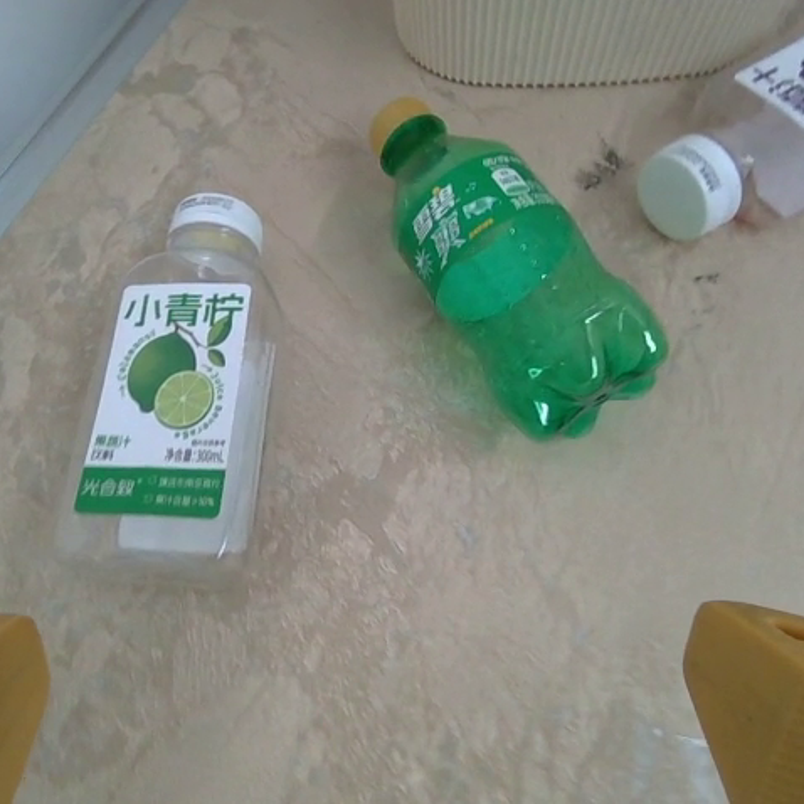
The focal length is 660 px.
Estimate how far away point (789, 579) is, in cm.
22.8
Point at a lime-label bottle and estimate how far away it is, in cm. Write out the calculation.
Location: (175, 417)
Edge pixels: (100, 367), (267, 399)
Span in the image = √((267 − 100)² + (399 − 367)²) = 170 px
Actual span ≈ 6.4 cm
Distance = focal length × actual span ÷ span in the image = 660 × 6.4 ÷ 170 = 24.8 cm
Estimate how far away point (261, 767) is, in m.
0.222
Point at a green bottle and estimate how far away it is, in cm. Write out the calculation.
Location: (528, 301)
Edge pixels: (434, 305), (569, 213)
Span in the image = √((569 − 434)² + (305 − 213)²) = 163 px
Actual span ≈ 5.8 cm
Distance = focal length × actual span ÷ span in the image = 660 × 5.8 ÷ 163 = 23.5 cm
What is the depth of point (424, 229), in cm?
24.8
